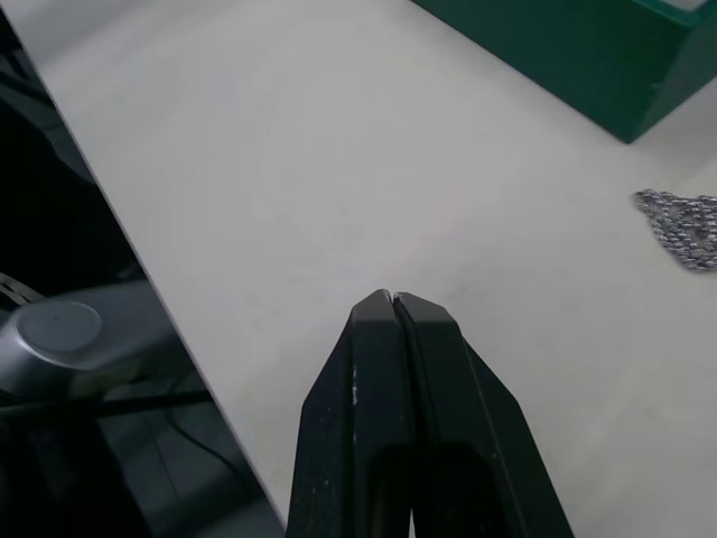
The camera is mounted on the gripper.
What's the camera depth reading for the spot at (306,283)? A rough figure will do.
I'd estimate 0.18 m.
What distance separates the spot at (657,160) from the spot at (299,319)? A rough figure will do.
Best guess: 0.15 m.
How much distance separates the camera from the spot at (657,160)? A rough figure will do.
Close to 0.17 m.
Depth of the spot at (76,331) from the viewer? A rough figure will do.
About 0.35 m from the camera.
